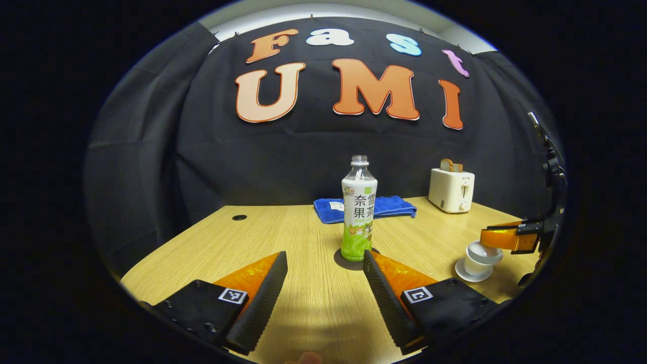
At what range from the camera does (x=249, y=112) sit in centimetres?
56.7

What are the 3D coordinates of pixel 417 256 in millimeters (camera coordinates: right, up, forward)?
(205, -177, 279)

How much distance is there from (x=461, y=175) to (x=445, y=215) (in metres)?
0.18

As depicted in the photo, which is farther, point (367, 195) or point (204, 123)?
point (204, 123)

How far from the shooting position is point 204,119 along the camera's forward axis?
54.6 centimetres

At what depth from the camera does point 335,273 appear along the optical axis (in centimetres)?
25.5

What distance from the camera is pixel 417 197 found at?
2.304ft

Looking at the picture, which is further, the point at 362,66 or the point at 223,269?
the point at 362,66

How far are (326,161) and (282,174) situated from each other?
18.7 centimetres

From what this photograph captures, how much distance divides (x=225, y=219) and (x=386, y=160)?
684mm

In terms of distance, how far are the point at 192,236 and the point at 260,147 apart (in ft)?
1.50

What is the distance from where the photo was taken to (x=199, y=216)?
637 millimetres

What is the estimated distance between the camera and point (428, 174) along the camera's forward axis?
66.6cm

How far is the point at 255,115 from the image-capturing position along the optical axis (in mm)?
571

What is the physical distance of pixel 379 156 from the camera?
0.63m

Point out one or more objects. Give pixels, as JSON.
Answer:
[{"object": "teacup", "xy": [479, 258]}, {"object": "water bottle", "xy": [358, 212]}]

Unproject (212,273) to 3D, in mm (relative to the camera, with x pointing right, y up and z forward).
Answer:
(-218, -197, 212)
